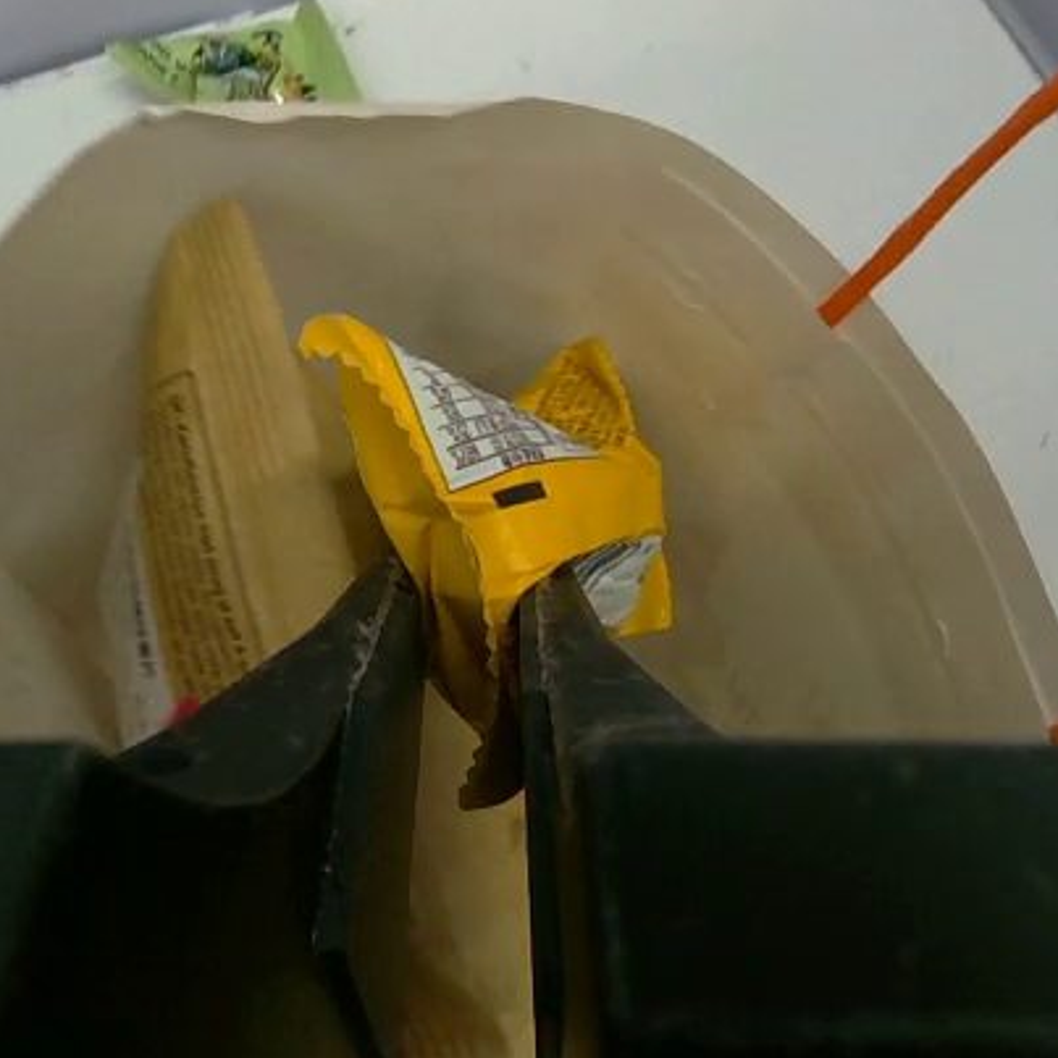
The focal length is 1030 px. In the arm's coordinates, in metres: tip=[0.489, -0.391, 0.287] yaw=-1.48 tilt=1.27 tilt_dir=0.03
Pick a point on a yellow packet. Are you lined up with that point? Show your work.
Yellow packet: pixel (492, 492)
Spot straight below the gripper: (478, 577)
Gap right in the image ≈ -0.003 m
Gap up in the image ≈ 0.003 m
Image right, in the arm's axes = (cos(yaw), sin(yaw)) = (cos(-1.48), sin(-1.48)) = (0.091, -0.996)
Image up, in the arm's axes = (-sin(yaw), cos(yaw)) = (0.996, 0.091)
Move = gap right × image right + gap up × image up = -0.003 × (0.091, -0.996) + 0.003 × (0.996, 0.091) = (0.003, 0.003) m
New position = tip + move = (0.489, -0.391) + (0.003, 0.003) = (0.492, -0.388) m
Distance to move = √(0.003² + 0.003²) = 0.004 m
Lined up (within 0.02 m)? 0.004 < 0.02, so yes
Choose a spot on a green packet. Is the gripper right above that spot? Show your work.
Green packet: pixel (287, 59)
Spot straight below the gripper: (478, 577)
Gap right in the image ≈ -0.054 m
Gap up in the image ≈ 0.290 m
Image right, in the arm's axes = (cos(yaw), sin(yaw)) = (cos(-1.48), sin(-1.48)) = (0.091, -0.996)
Image up, in the arm's axes = (-sin(yaw), cos(yaw)) = (0.996, 0.091)
Move = gap right × image right + gap up × image up = -0.054 × (0.091, -0.996) + 0.290 × (0.996, 0.091) = (0.284, 0.080) m
New position = tip + move = (0.489, -0.391) + (0.284, 0.080) = (0.773, -0.311) m
Distance to move = √(0.284² + 0.080²) = 0.295 m
Lined up (within 0.02 m)? 0.295 ≥ 0.02, so no
